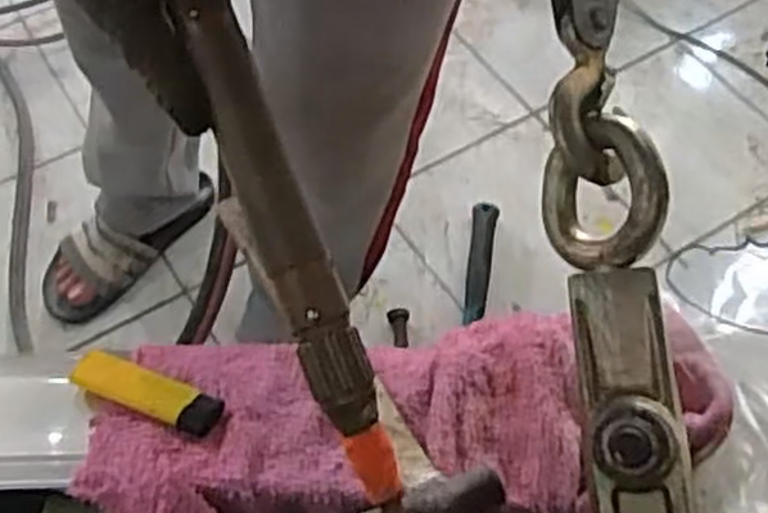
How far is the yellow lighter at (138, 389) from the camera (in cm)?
46.7
